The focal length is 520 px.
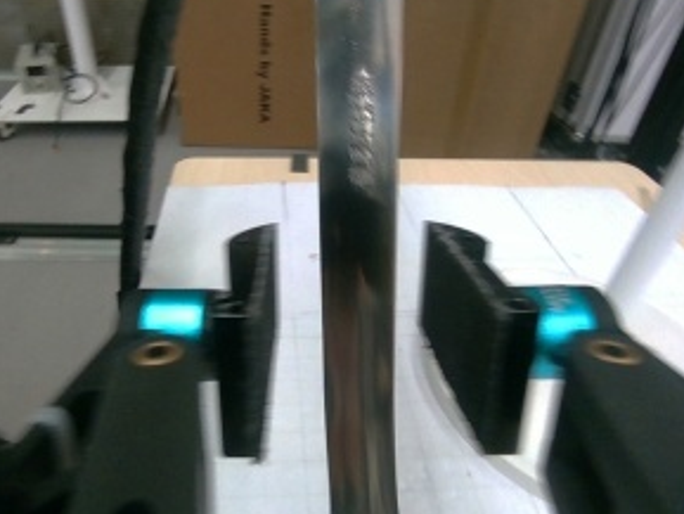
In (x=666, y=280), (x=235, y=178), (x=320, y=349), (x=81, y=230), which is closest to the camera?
(x=320, y=349)

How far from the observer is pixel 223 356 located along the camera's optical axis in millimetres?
83

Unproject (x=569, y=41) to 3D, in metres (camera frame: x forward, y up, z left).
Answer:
(1.999, 0.815, -0.853)

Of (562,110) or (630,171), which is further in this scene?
(562,110)

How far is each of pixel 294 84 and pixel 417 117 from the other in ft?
1.712

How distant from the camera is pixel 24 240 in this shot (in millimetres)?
1471

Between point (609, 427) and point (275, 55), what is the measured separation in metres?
2.089

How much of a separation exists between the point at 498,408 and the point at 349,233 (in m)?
0.038

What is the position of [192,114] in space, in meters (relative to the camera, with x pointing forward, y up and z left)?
(2.074, 0.589, 0.619)

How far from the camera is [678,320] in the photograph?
436 millimetres

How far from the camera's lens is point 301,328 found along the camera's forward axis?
385 millimetres

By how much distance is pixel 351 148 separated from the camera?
0.089 metres

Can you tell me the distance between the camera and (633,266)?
30.9cm

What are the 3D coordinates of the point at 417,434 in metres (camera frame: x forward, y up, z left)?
(0.322, -0.109, -0.046)

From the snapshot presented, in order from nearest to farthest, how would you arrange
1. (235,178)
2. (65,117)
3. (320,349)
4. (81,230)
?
1. (320,349)
2. (235,178)
3. (81,230)
4. (65,117)

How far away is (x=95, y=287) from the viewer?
1.356m

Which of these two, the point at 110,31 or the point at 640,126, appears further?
the point at 110,31

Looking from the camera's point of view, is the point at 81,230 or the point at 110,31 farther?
the point at 110,31

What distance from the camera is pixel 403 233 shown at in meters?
0.504

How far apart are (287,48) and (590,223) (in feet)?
5.480

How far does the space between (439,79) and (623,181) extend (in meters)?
1.513

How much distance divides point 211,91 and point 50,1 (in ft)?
3.425

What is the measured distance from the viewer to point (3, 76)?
2.466 metres
